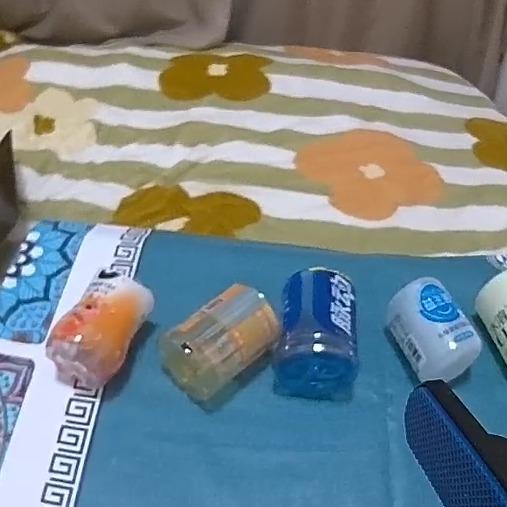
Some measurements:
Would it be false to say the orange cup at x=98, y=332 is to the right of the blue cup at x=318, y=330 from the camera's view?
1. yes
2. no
1
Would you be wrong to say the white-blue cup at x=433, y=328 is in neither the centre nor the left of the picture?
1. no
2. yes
1
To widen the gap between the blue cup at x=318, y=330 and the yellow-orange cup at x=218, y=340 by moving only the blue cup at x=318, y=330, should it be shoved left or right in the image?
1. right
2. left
1
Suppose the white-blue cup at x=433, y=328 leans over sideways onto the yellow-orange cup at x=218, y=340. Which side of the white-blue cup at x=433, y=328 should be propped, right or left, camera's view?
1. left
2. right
1
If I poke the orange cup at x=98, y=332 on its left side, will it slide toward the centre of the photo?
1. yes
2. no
1
